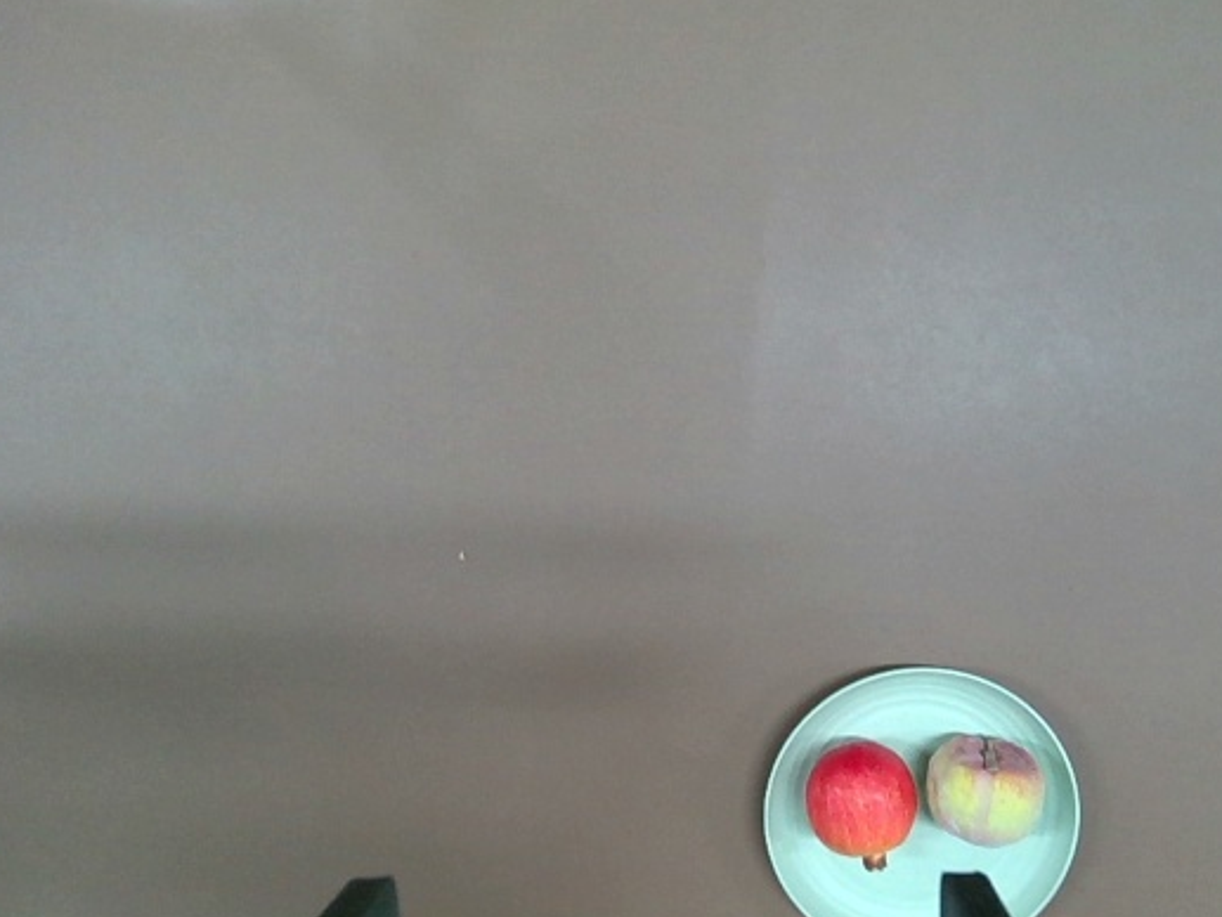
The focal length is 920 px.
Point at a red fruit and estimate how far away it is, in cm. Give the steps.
Pixel: (859, 795)
Endpoints: (811, 771), (910, 827)
Apparent size = sqrt((910 - 811)**2 + (827 - 771)**2) = 114 px
Physical size ~ 7.5 cm
Distance = focal length * physical size / apparent size = 920 * 7.5 / 114 = 60.5 cm
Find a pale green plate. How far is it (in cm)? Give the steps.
Pixel: (906, 707)
Endpoints: (777, 869), (1064, 752)
Apparent size = sqrt((1064 - 777)**2 + (869 - 752)**2) = 310 px
Physical size ~ 22.1 cm
Distance = focal length * physical size / apparent size = 920 * 22.1 / 310 = 65.6 cm
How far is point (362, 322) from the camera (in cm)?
64.3
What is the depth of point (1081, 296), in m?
0.609
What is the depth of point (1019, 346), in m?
0.617
